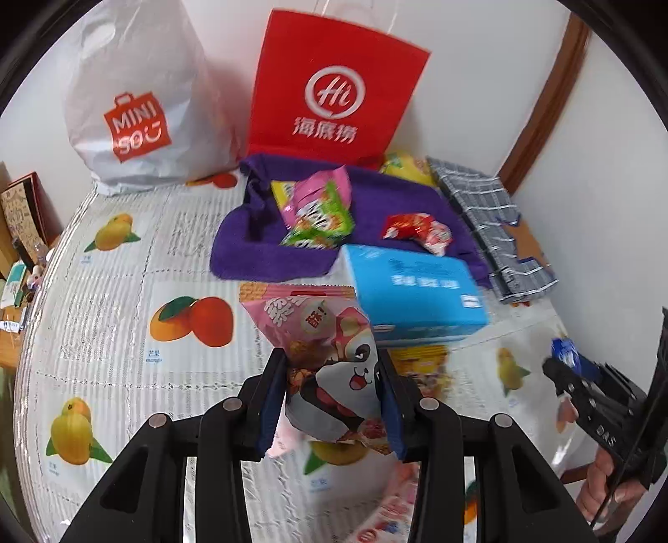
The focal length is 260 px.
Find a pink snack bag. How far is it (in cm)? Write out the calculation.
Position in the image: (321, 327)
Edges: (287, 379), (374, 344)
Size in the image = sqrt((374 - 287)^2 + (379 - 344)^2) = 94 px
Physical size: about 4.0 cm
Depth = focal length * physical size / size in the image = 260 * 4.0 / 94 = 11.1 cm
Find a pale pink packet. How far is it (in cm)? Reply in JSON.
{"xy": [309, 189], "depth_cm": 27.5}
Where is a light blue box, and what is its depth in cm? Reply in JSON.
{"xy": [418, 298], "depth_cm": 21.7}
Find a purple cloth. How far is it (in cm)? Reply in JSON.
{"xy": [246, 251], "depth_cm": 23.2}
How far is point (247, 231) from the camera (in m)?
0.245
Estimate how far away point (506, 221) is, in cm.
47.5
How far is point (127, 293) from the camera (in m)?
0.202
